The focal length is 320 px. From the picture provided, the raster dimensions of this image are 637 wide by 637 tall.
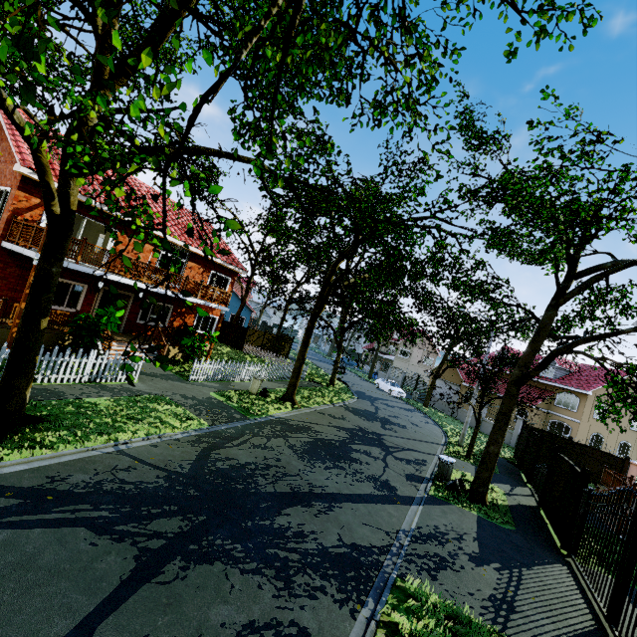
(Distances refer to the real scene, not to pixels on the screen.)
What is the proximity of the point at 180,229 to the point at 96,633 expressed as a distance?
1918 cm

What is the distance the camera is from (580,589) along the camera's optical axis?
8109 mm

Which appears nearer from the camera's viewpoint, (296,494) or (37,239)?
(296,494)

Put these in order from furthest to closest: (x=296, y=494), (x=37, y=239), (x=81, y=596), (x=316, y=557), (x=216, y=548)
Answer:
(x=37, y=239), (x=296, y=494), (x=316, y=557), (x=216, y=548), (x=81, y=596)

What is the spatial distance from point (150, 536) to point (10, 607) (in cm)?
195

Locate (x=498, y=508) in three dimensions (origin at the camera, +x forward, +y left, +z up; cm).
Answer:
(1177, -664, -700)

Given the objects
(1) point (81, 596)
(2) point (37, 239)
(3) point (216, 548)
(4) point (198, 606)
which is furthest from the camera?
(2) point (37, 239)

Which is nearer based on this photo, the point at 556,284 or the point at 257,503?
the point at 257,503

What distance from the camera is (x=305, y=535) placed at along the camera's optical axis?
7020mm

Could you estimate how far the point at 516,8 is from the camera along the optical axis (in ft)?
19.7

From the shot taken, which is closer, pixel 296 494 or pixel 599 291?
pixel 296 494

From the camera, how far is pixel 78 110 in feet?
15.6

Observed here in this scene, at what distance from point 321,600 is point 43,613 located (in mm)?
3981

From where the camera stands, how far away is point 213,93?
2.26m

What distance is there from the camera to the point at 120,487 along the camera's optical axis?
671 cm

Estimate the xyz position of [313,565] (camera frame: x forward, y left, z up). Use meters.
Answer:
(6.21, 0.11, -4.82)

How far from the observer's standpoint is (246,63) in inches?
290

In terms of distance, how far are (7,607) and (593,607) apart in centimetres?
1141

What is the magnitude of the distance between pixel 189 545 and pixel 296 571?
201 centimetres

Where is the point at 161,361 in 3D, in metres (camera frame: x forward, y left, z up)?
(3.18, 1.56, -0.43)

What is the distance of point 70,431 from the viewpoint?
8125 millimetres

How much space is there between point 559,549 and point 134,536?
12143 mm

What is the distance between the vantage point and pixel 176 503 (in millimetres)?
6762
